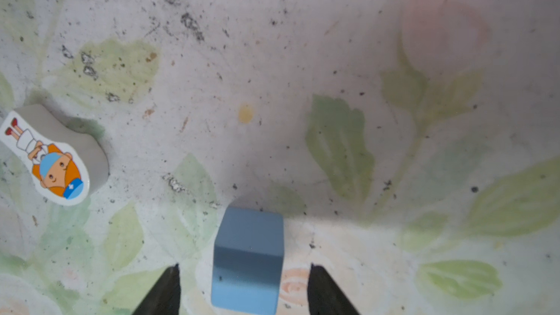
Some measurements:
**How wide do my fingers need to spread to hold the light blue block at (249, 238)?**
I'd say 0.029 m.

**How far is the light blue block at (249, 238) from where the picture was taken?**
Close to 0.111 m.

